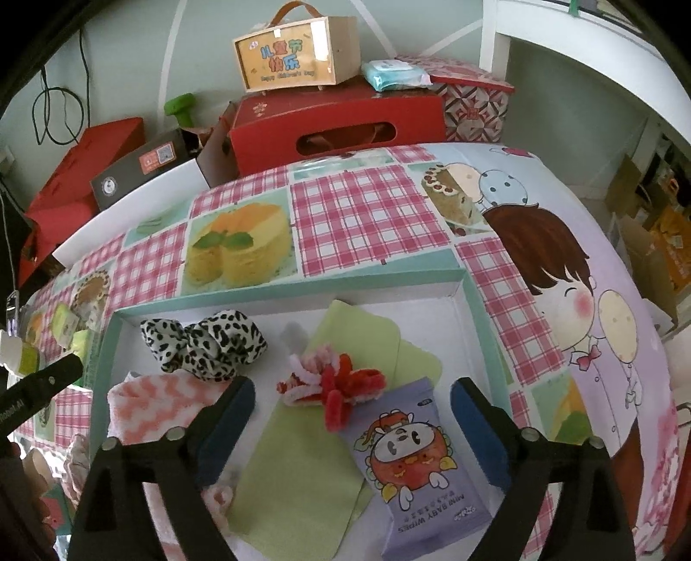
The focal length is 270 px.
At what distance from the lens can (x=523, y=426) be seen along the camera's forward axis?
0.422 ft

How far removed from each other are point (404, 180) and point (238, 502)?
30.4 cm

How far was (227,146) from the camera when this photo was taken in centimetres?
38.5

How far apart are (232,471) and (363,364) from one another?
10.8 centimetres

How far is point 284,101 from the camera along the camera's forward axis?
327 millimetres

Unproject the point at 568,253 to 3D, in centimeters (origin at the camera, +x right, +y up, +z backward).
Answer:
(19.9, 4.6, -17.9)

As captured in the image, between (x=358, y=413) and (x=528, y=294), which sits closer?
(x=358, y=413)

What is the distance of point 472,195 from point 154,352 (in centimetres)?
29.2

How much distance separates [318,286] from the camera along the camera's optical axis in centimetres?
16.5

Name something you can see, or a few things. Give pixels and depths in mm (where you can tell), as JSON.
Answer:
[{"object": "leopard-print scrunchie", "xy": [207, 340], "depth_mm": 123}, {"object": "pink zigzag cloth", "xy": [147, 410], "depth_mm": 109}, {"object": "white shelf", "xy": [582, 39]}, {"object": "shallow teal-rimmed box", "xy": [479, 319], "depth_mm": 146}, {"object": "wooden gift box", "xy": [293, 52]}]

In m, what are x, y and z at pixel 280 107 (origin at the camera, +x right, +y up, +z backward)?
(-0.105, 0.298, -0.312)

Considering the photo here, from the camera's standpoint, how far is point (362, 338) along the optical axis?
0.166 metres

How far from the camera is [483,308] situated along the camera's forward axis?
142 mm

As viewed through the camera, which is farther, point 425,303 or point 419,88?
point 419,88

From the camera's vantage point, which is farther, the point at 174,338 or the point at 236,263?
the point at 236,263

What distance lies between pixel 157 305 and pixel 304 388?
0.453ft

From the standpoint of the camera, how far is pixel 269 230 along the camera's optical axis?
0.226 m

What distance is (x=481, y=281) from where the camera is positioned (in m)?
0.185
